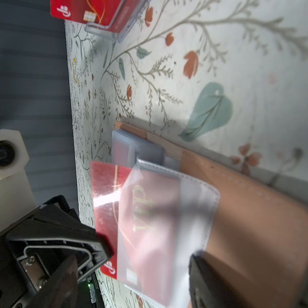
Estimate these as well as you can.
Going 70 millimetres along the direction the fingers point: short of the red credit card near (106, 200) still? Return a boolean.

False

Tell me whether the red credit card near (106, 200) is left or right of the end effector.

Left

